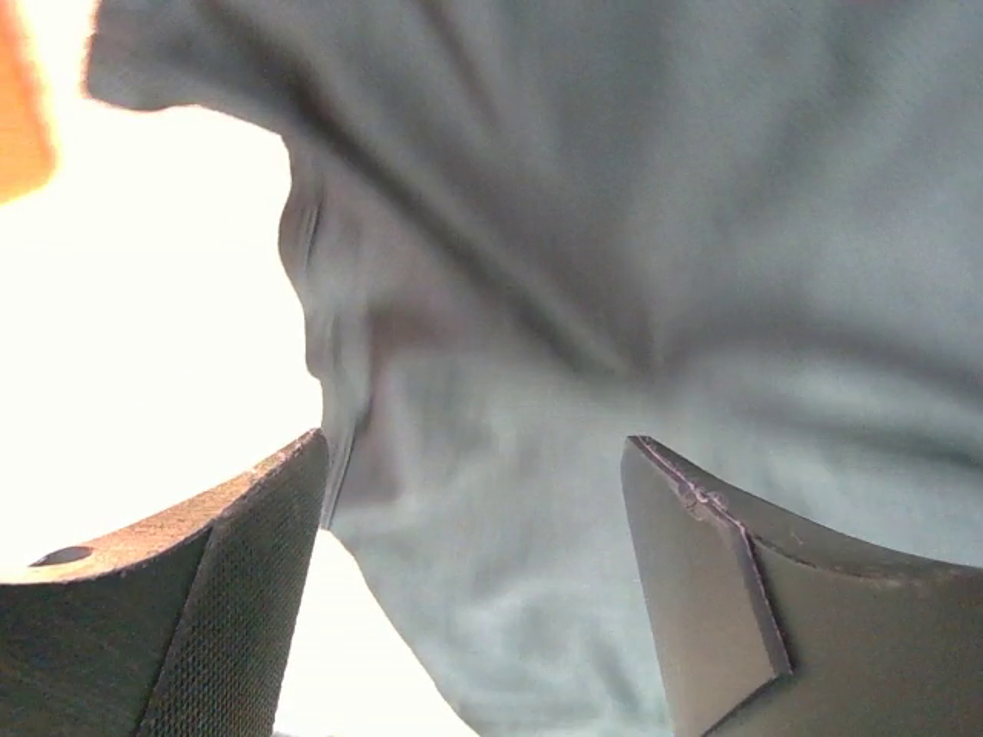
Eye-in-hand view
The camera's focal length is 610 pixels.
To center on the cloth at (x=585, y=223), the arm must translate right.
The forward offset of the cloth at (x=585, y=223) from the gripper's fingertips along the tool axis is five centimetres.
